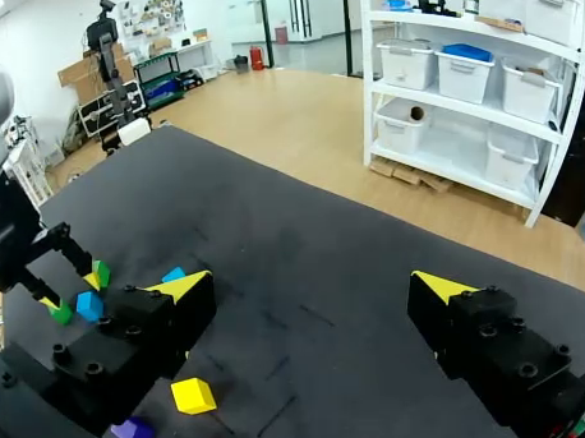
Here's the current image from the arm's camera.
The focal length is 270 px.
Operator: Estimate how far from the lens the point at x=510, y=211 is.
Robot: approx. 1.158 meters
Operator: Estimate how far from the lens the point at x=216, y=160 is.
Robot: approx. 0.558 meters
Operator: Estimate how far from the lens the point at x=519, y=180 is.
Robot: approx. 1.014 meters
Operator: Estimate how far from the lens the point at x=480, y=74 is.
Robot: approx. 0.848 meters
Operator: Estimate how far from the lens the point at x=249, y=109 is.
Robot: approx. 2.593 meters
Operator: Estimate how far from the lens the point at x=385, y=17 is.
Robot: approx. 0.992 meters
